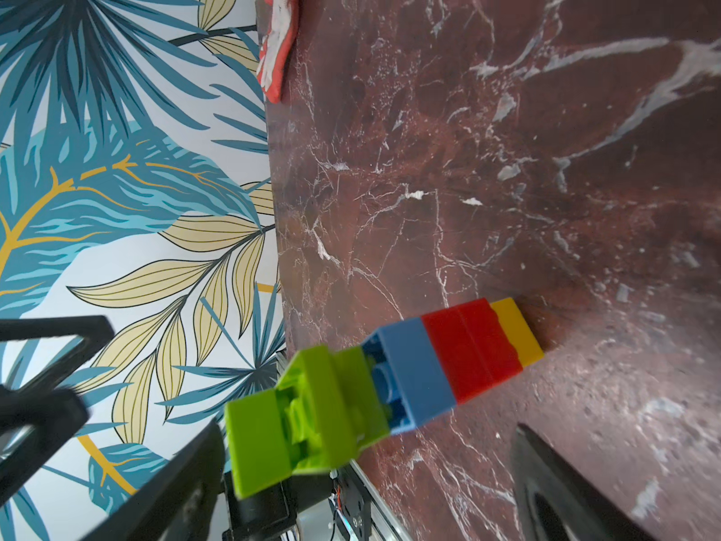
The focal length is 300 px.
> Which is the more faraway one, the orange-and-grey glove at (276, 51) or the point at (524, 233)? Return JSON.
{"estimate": "orange-and-grey glove at (276, 51)"}
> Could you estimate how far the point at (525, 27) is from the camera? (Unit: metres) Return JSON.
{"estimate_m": 0.145}
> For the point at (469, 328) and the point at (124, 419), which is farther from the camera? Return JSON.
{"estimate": "point at (124, 419)"}
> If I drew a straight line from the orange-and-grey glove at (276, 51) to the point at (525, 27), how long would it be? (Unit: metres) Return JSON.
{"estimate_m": 0.362}
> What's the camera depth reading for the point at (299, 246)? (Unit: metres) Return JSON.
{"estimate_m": 0.478}
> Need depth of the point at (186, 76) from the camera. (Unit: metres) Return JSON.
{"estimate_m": 0.560}
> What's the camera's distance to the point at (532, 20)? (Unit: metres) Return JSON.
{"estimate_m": 0.142}
